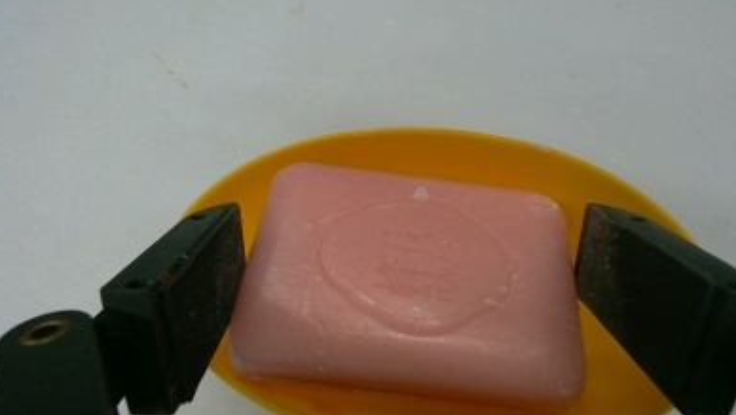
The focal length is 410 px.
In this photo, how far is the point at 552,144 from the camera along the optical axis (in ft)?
0.54

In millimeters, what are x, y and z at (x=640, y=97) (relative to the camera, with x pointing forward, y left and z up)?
(168, -113, 46)

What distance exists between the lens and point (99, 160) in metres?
0.19

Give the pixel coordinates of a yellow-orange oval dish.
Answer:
(429, 144)

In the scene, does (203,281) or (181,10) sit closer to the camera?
(203,281)

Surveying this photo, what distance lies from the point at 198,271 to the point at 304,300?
20 mm

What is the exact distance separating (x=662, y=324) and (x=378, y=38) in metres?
0.17

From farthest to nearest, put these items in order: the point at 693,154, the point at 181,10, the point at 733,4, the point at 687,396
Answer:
the point at 181,10, the point at 733,4, the point at 693,154, the point at 687,396

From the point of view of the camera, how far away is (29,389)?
52 mm

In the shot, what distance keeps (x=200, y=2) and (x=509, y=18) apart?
16.6cm

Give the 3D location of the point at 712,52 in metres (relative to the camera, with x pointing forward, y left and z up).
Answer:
(0.172, -0.147, 0.066)

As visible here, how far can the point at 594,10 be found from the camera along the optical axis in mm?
190

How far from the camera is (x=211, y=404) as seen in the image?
14.3cm

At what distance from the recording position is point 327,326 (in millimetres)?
76

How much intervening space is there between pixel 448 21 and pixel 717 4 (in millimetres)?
119

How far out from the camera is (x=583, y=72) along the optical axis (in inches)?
6.96

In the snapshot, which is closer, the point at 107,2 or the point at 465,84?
the point at 465,84

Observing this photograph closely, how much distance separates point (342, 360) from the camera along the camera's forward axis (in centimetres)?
7.4
